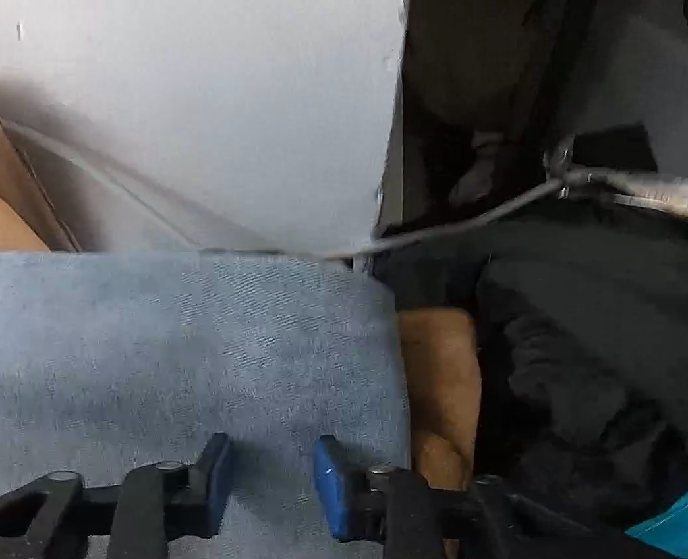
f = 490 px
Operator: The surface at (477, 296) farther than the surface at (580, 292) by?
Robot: 38 millimeters
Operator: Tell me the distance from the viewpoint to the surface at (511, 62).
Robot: 391 millimeters
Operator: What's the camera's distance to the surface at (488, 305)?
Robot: 203 millimeters
